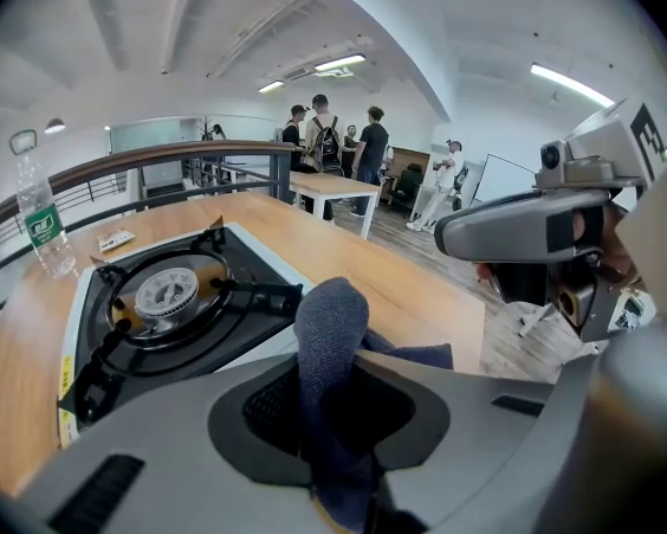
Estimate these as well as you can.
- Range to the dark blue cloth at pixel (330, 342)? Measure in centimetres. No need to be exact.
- ~9 cm.
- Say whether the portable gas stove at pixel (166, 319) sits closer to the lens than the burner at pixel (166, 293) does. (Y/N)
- Y.
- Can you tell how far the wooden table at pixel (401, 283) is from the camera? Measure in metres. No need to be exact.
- ~0.35 m.
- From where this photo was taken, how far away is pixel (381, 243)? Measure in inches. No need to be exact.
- ~92 in.
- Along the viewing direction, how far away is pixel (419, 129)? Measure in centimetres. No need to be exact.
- ~296 cm.
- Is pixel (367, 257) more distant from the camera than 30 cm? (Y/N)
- Y.
